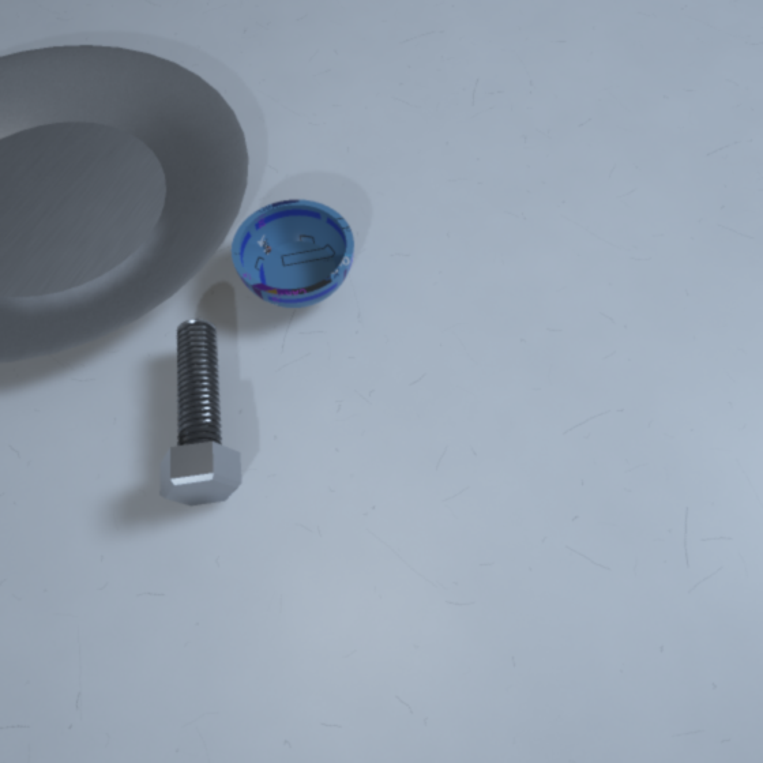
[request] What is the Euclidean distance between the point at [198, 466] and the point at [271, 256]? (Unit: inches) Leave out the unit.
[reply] 4.3
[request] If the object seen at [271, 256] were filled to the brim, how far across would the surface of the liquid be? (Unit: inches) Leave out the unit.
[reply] 1.8
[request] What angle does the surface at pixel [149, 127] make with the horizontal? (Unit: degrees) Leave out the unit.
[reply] 23
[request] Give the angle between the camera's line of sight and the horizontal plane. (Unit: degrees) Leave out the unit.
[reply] 61
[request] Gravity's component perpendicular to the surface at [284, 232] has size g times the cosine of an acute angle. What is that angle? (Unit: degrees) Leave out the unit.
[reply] 62
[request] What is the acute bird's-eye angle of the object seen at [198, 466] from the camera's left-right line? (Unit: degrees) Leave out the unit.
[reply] 81
